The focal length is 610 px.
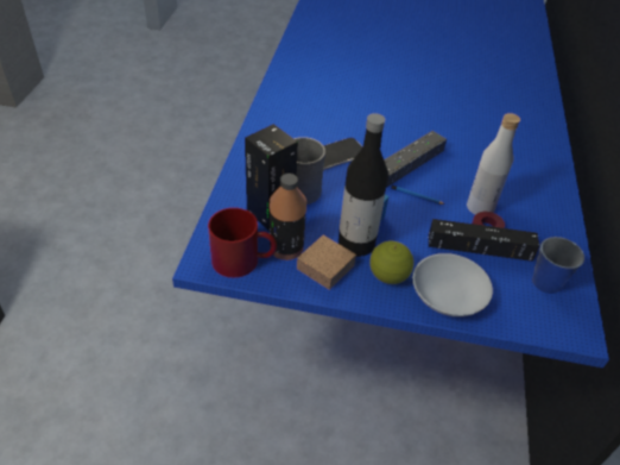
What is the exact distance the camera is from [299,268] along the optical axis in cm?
115.9

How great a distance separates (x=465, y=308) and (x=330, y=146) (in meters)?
0.518

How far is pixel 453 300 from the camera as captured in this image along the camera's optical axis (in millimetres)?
1131

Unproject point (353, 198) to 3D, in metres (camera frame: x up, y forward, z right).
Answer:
(0.062, 1.098, 0.078)

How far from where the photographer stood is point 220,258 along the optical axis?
1113 millimetres

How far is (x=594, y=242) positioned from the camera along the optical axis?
1.506m

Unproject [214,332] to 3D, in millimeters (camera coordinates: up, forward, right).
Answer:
(-322, 1945, -309)

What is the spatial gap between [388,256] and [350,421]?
823mm

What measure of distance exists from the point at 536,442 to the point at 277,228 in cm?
105.0

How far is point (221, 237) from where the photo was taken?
3.857 feet

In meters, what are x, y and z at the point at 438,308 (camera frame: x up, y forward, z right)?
(-0.139, 1.110, 0.235)

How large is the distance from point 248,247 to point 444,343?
1.073m

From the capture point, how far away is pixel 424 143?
1407 millimetres

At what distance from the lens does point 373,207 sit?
43.60 inches

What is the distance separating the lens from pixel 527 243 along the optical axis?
1186 millimetres

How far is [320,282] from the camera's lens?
114.2 cm
